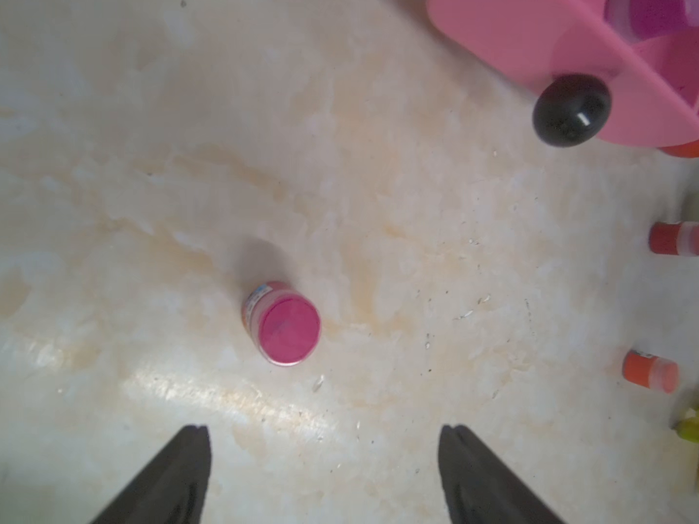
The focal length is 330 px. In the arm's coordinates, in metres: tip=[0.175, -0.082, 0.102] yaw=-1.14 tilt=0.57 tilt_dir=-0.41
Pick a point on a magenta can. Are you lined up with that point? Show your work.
Magenta can: at (280, 314)
Going straight down, the gripper lands at: (257, 352)
Error right in the image: about 0.011 m
Error up in the image: about 0.015 m
Image right, in the arm's axes = (cos(yaw), sin(yaw)) = (cos(-1.14), sin(-1.14)) = (0.418, -0.909)
Image up, in the arm's axes = (-sin(yaw), cos(yaw)) = (0.909, 0.418)
Move = error right * image right + error up * image up = 0.011 * (0.418, -0.909) + 0.015 * (0.909, 0.418) = (0.018, -0.004) m
Goal = tip + move = (0.175, -0.082) + (0.018, -0.004) = (0.193, -0.086) m
Distance to move = sqrt(0.018^2 + (-0.004)^2) = 0.018 m
Lined up (within 0.02 m)? 0.018 < 0.02, so yes
